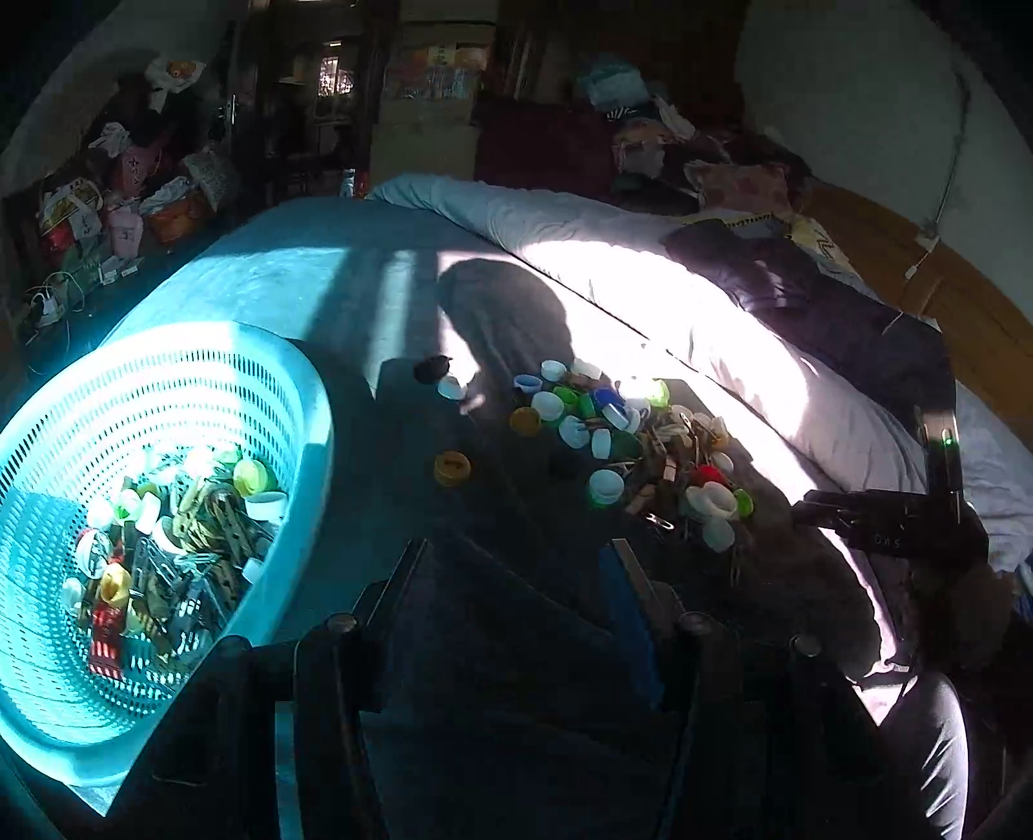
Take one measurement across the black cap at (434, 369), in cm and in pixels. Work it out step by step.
Actual size ≈ 4.1 cm
Edges: (413, 376), (450, 365)
Size in the image = √((450 - 413)² + (376 - 365)²) = 39 px
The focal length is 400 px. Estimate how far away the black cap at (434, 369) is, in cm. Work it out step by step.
Distance from the camera = focal length · actual size / size in the image = 400 · 4.1 / 39 = 42.1 cm
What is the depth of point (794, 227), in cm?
79.3
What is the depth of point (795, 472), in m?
0.438
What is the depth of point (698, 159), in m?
1.115
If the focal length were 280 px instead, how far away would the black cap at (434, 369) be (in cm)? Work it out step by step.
Distance from the camera = focal length · actual size / size in the image = 280 · 4.1 / 39 = 29.4 cm
